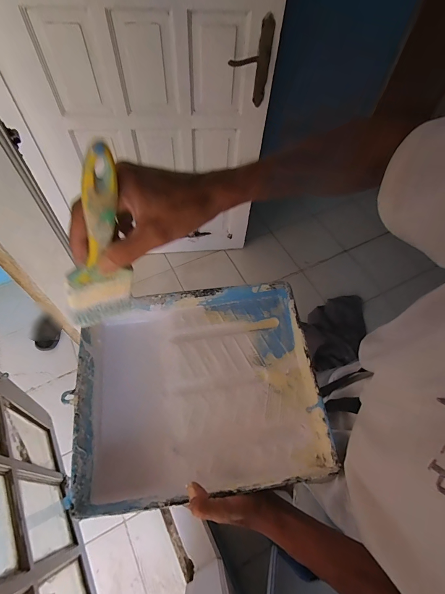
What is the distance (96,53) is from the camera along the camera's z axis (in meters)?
0.97

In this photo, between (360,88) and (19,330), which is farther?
(19,330)

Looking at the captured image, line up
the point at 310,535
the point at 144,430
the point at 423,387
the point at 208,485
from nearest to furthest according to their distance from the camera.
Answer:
the point at 423,387, the point at 310,535, the point at 208,485, the point at 144,430

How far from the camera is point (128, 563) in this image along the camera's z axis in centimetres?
112.9

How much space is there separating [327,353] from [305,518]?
3.590 ft

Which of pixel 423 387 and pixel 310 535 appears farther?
pixel 310 535

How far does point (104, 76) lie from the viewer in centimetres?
103.4

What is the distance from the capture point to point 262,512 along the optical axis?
1.257ft

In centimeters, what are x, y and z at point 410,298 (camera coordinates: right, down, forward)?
(100.8, 0.6, 165.9)

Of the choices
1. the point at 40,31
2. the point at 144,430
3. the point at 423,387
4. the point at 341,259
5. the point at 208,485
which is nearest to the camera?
the point at 423,387

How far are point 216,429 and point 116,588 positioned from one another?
3.554ft

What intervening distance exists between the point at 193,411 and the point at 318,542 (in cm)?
22.3

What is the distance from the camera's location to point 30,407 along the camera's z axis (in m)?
0.89

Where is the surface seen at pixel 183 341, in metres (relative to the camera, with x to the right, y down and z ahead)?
(-0.065, 0.074, 0.519)

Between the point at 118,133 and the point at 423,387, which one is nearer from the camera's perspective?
the point at 423,387

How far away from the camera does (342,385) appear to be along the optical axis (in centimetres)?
55.3

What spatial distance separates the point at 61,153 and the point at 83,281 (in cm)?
122.7

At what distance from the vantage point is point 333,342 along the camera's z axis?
1.47 metres

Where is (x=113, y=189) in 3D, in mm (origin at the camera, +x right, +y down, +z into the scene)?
(-79, -78, 225)

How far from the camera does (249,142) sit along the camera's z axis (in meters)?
1.32

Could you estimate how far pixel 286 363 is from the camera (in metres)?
0.50

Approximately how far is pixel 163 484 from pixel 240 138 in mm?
1264

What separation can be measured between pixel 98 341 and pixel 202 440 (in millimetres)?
228
